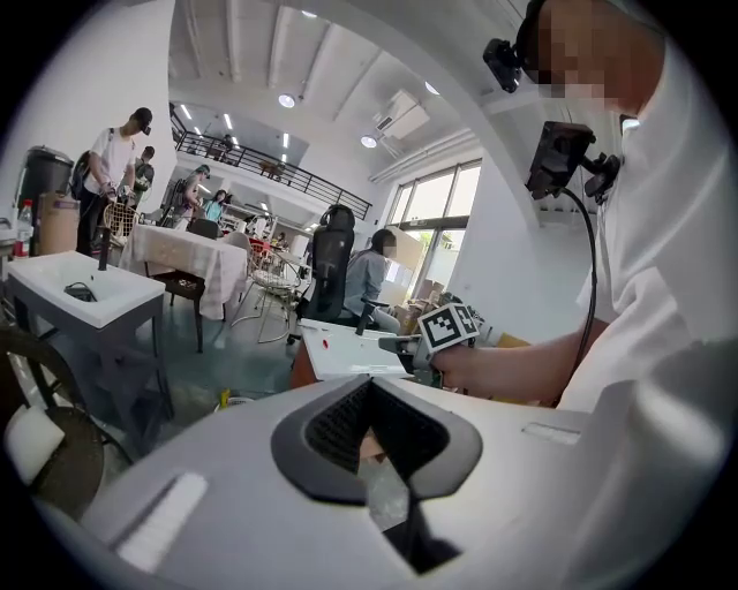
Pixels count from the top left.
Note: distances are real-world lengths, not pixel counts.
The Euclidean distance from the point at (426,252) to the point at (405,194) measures 2.80 metres.
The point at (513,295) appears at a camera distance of 2.17 metres.
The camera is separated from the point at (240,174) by 4.11 metres.
